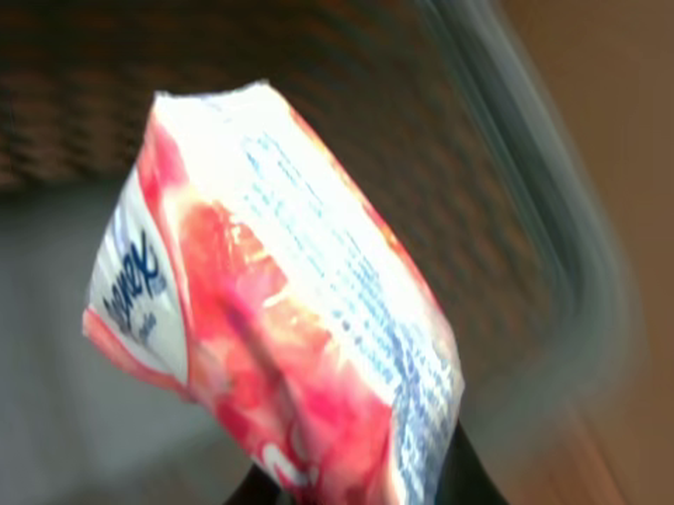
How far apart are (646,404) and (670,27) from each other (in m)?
0.39

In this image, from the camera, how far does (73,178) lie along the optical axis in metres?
0.37

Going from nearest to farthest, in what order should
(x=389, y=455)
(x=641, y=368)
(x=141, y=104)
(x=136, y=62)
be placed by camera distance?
(x=389, y=455)
(x=136, y=62)
(x=141, y=104)
(x=641, y=368)

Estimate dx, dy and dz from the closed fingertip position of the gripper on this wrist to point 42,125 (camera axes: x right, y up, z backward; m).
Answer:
(-0.198, 0.117, -0.216)

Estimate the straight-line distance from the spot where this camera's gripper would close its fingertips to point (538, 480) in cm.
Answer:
52.4

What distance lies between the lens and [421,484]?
0.06 meters

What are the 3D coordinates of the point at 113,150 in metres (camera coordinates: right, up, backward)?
(-0.168, 0.077, -0.355)

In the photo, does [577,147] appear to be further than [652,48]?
Yes

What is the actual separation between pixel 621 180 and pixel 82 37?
1.557ft

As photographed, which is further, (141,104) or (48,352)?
(48,352)

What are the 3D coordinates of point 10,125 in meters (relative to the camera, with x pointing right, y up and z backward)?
(-0.206, 0.081, -0.302)

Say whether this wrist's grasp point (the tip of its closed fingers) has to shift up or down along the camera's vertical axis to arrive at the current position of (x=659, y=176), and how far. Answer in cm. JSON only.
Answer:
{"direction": "up", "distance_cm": 10.8}

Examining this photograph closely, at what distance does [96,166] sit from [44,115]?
0.208 ft

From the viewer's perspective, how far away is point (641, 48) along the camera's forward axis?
402mm

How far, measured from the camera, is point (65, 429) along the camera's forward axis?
1.094ft

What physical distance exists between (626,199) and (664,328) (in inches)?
5.57

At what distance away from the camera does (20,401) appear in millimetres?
329

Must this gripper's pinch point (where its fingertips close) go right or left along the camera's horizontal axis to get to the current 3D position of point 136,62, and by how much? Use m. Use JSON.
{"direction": "left", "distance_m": 0.128}

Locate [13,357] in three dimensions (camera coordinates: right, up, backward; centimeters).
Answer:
(-22.7, -7.4, -33.6)

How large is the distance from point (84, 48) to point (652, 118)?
46.5 cm

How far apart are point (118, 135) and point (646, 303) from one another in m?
0.52

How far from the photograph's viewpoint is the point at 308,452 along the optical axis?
2.64 inches

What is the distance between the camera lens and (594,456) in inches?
21.77

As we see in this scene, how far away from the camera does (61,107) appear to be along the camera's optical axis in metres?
0.30

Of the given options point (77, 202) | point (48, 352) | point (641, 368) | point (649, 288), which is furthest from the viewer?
point (641, 368)

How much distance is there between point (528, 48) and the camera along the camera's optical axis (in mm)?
497

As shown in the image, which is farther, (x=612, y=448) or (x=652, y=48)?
(x=612, y=448)
